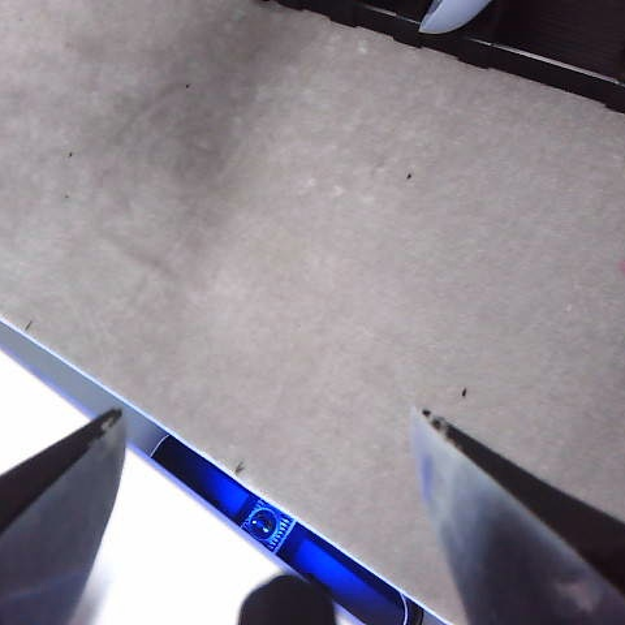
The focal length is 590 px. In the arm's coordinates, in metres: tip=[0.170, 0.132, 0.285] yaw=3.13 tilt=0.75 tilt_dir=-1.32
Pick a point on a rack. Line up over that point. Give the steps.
Rack: pixel (530, 59)
Going straight down, the gripper lands at: (375, 488)
Gap right in the picture ≈ 0.127 m
Gap up in the picture ≈ 0.292 m
Picture right, in the arm's axes = (cos(yaw), sin(yaw)) = (cos(3.13), sin(3.13)) = (-1.000, 0.012)
Picture up, in the arm's axes = (-sin(yaw), cos(yaw)) = (-0.012, -1.000)
Move = gap right × picture right + gap up × picture up = 0.127 × (-1.000, 0.012) + 0.292 × (-0.012, -1.000) = (-0.131, -0.290) m
Goal = tip + move = (0.170, 0.132) + (-0.131, -0.290) = (0.039, -0.158) m
Distance to move = √((-0.131)² + (-0.290)²) = 0.318 m
Already lined up (within 0.02 m)? 0.318 ≥ 0.02, so no
